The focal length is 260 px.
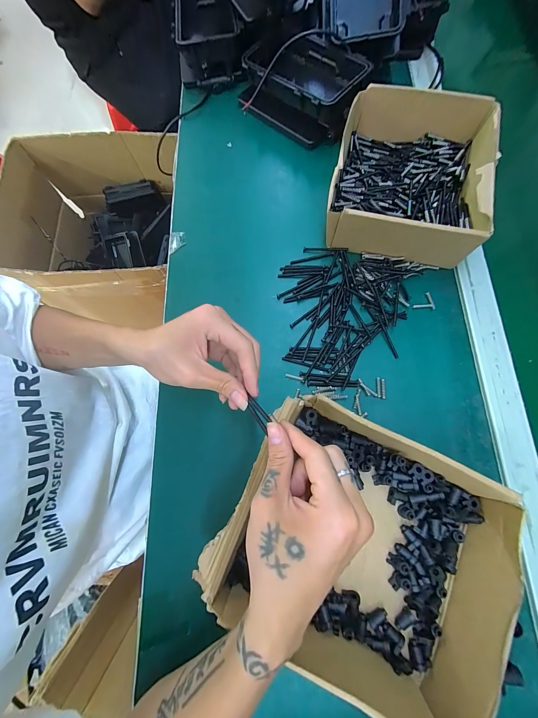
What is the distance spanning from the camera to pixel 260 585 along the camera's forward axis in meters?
0.162

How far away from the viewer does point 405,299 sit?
34.7cm

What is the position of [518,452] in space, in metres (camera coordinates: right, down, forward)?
(0.286, 0.107, 0.303)

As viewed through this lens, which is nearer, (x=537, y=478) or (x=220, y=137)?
(x=537, y=478)

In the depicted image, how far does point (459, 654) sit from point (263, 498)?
24.6 centimetres

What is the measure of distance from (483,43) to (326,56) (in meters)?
0.609

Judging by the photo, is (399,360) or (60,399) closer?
(60,399)

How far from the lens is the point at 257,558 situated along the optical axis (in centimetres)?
16.6

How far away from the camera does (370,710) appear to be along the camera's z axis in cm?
19.5

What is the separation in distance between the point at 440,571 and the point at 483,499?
3.27 inches

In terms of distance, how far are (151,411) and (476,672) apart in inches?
17.17

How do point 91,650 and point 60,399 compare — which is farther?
point 91,650

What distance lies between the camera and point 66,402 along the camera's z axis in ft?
0.979

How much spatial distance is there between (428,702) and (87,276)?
2.808 feet

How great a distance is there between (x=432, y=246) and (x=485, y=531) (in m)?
0.316

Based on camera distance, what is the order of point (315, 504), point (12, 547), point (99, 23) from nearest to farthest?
point (315, 504)
point (12, 547)
point (99, 23)

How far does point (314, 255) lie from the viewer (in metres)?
0.371

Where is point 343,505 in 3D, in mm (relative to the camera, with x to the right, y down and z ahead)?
(45, 89, 161)

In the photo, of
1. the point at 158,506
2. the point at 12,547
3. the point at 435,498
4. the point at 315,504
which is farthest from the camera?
the point at 158,506

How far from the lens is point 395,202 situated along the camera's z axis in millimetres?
347

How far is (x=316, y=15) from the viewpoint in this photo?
0.409 metres

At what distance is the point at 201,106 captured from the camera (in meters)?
0.453

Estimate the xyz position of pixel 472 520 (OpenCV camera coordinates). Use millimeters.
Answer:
(206, 164, 268)
